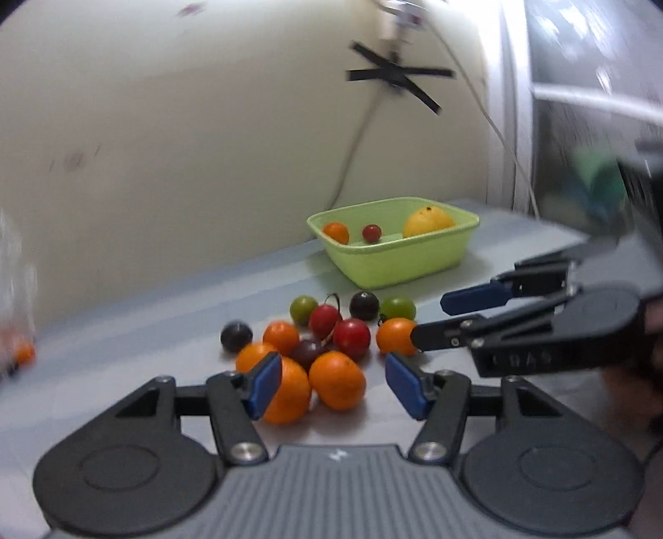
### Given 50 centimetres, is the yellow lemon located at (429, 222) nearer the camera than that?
yep

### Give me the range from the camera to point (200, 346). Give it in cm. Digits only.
25.8

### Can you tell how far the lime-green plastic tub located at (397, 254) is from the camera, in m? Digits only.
0.284

